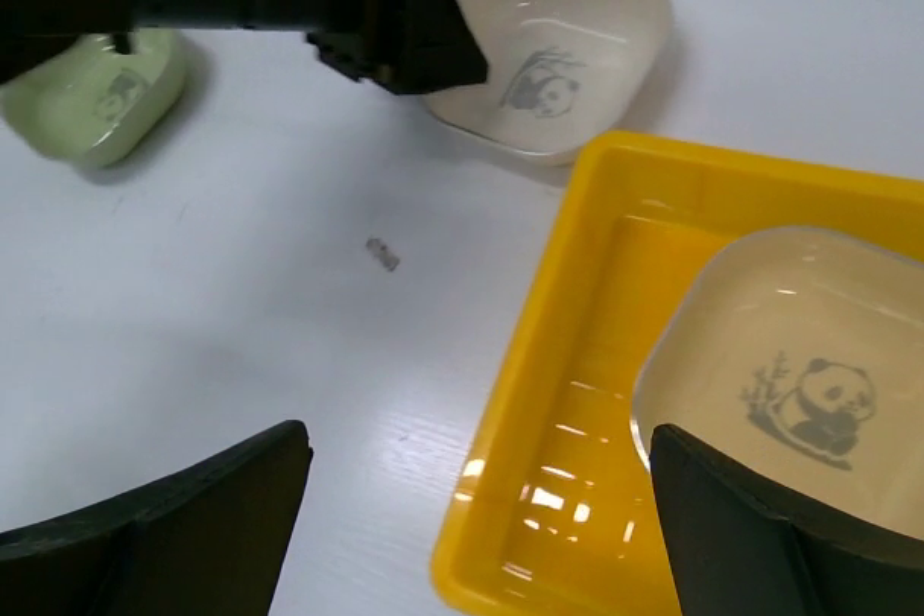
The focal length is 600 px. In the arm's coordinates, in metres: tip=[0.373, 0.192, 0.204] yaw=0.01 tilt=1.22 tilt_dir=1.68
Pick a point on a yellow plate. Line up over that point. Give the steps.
Yellow plate: at (552, 548)
Going straight down, the gripper lands at: (577, 507)
Offset right in the image ≈ -0.014 m
Offset up in the image ≈ -0.021 m
Image right, in the arm's axes = (cos(yaw), sin(yaw)) = (cos(0.01), sin(0.01)) = (1.000, 0.010)
Image up, in the arm's axes = (-sin(yaw), cos(yaw)) = (-0.010, 1.000)
Move = offset right × image right + offset up × image up = -0.014 × (1.000, 0.010) + (-0.021) × (-0.010, 1.000) = (-0.014, -0.021) m
New position = tip + move = (0.373, 0.192) + (-0.014, -0.021) = (0.359, 0.171) m
Distance to move = √((-0.014)² + (-0.021)²) = 0.025 m
Already lined up (within 0.02 m)? 0.025 ≥ 0.02, so no
